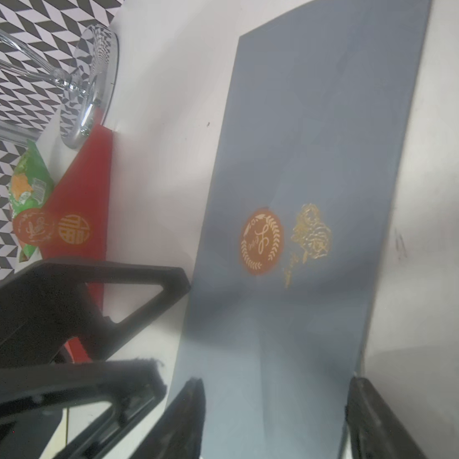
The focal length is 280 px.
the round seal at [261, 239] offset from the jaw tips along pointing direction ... 55mm
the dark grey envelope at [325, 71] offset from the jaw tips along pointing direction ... 76mm
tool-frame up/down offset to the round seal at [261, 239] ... Up 26mm
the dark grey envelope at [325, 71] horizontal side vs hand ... Right
